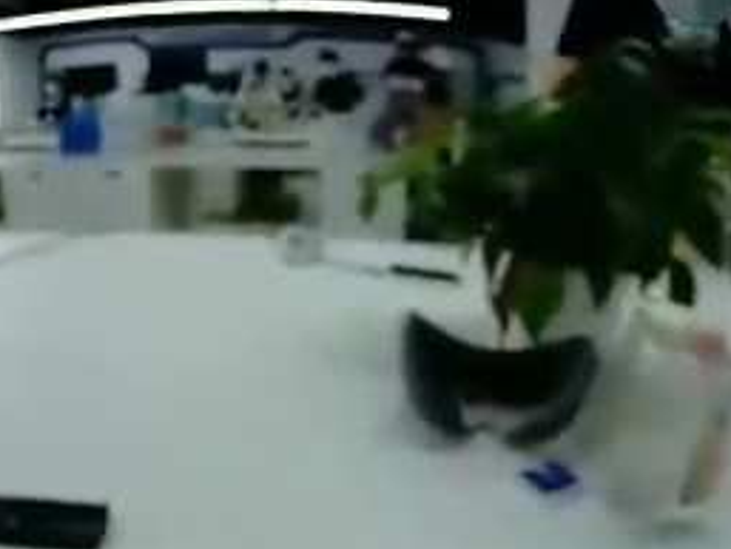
<question>Estimate the camera's range to the surface at (169, 246). Use centimetres. Format: JSON</question>
<answer>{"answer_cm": 103.8}</answer>
<question>How big is the depth gap between the surface at (18, 430) and the surface at (209, 519)? Use centimetres. Format: JSON</question>
<answer>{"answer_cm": 6.0}</answer>
<question>When you look at this photo, can you tell me which of the two, the surface at (237, 479) or the surface at (24, 194), is positioned farther away from the camera that took it? Format: JSON</question>
<answer>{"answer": "surface at (24, 194)"}</answer>
